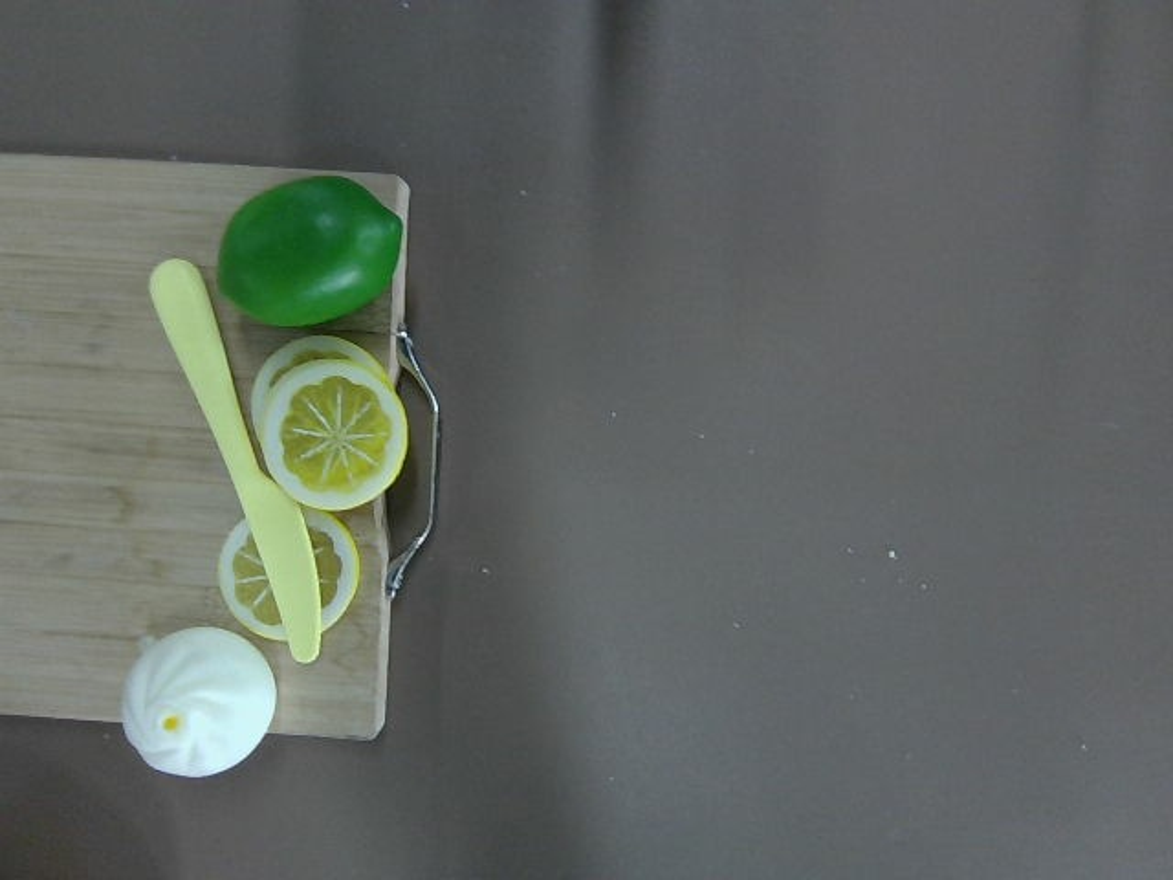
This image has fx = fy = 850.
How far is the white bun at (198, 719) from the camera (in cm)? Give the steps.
True size ≈ 5.7 cm
Endpoints: (198, 627), (198, 776)
Apparent size = 776 - 627 = 149 px
Depth = focal length × true size / apparent size = 850 × 5.7 / 149 = 32.5 cm
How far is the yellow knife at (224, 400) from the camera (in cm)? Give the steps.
True size ≈ 16.5 cm
Endpoints: (169, 261), (320, 639)
Apparent size = √((320 - 169)² + (639 - 261)²) = 407 px
Depth = focal length × true size / apparent size = 850 × 16.5 / 407 = 34.5 cm
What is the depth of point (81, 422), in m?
0.352
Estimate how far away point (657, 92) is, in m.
0.354
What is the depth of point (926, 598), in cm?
36.9
